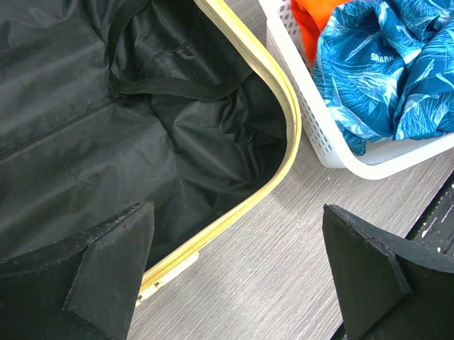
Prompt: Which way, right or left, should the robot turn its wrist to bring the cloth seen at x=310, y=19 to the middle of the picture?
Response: right

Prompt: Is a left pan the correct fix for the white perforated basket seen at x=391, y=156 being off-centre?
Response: no

